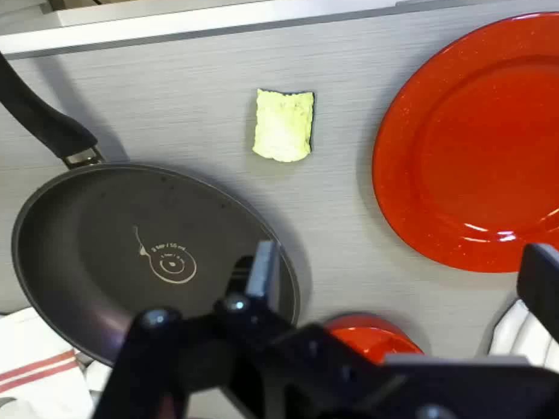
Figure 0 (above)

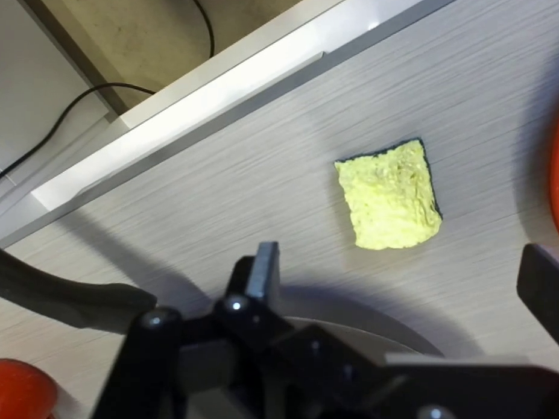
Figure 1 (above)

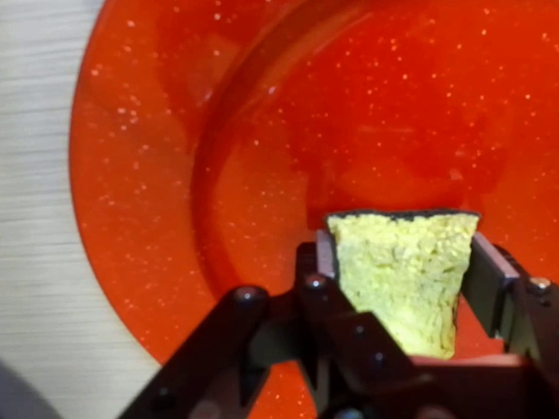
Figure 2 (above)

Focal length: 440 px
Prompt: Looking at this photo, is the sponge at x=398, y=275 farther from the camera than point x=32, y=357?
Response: No.

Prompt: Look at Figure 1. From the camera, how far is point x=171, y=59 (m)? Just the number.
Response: 1.33

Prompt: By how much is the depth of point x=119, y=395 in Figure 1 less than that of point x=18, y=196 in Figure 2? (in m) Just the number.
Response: 0.09

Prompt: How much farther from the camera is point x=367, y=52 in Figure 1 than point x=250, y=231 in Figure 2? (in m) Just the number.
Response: 0.06

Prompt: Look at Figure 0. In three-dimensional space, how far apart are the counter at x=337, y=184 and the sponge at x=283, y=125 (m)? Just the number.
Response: 0.09

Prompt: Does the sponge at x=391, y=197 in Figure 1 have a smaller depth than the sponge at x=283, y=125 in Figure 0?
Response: Yes.

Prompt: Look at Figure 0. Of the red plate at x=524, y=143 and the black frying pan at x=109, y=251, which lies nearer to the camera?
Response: red plate

